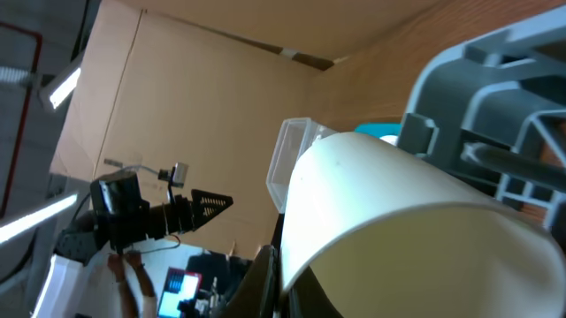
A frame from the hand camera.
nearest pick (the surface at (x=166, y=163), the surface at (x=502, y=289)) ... surface at (x=502, y=289)
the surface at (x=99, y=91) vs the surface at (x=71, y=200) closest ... surface at (x=99, y=91)
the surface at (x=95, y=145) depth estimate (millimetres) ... 1031
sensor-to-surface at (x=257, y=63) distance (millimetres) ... 1087
